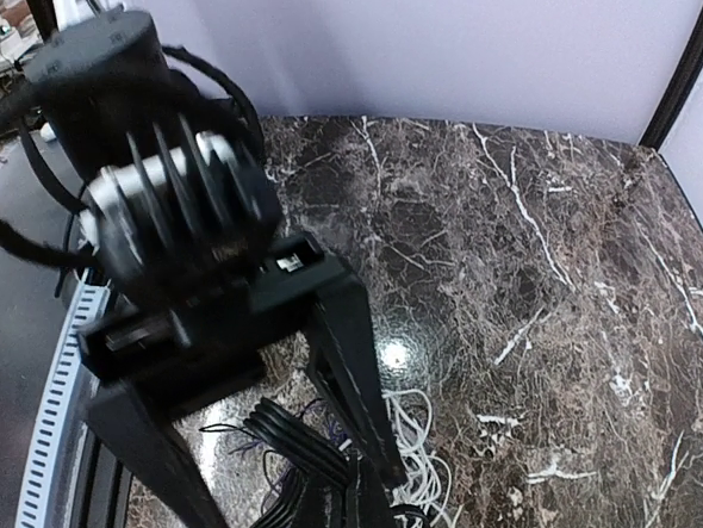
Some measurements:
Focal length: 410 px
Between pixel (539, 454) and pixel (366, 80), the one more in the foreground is pixel (539, 454).
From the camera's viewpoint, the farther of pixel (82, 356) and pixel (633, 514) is pixel (633, 514).
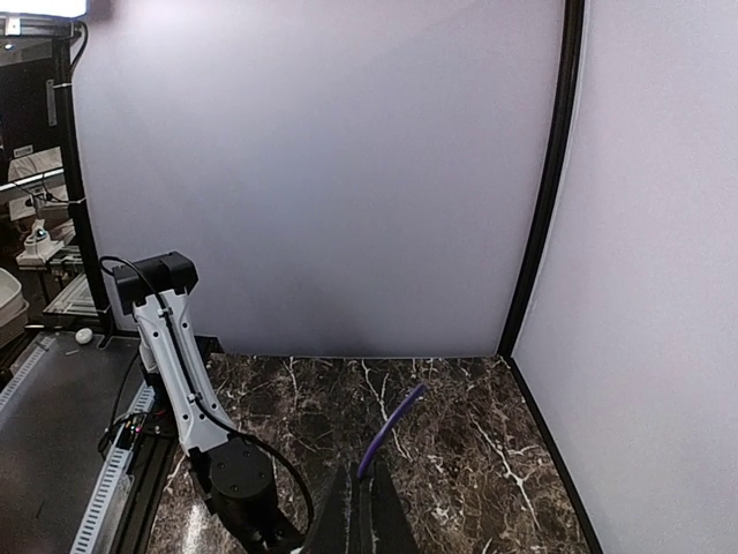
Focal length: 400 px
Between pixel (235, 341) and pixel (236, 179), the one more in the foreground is pixel (236, 179).
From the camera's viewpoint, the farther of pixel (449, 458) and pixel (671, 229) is pixel (449, 458).
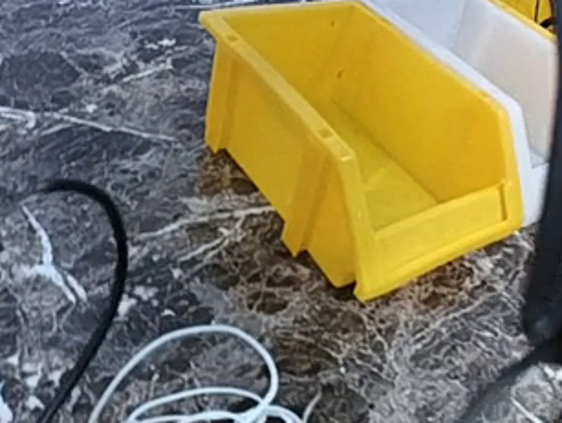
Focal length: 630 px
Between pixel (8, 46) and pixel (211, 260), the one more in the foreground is pixel (211, 260).
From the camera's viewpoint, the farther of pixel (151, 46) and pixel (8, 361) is pixel (151, 46).
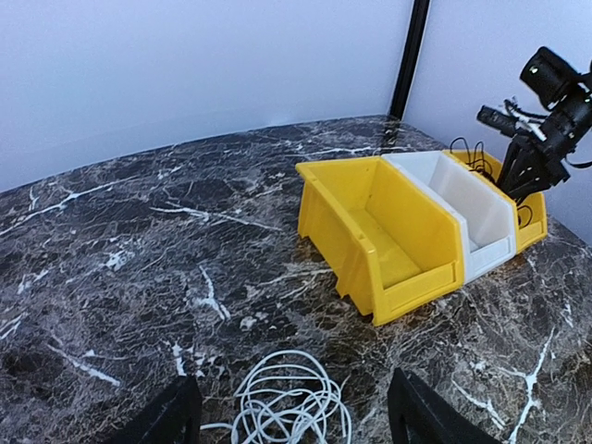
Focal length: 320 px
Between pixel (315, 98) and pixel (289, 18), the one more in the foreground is pixel (289, 18).
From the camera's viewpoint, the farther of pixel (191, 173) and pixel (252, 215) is pixel (191, 173).
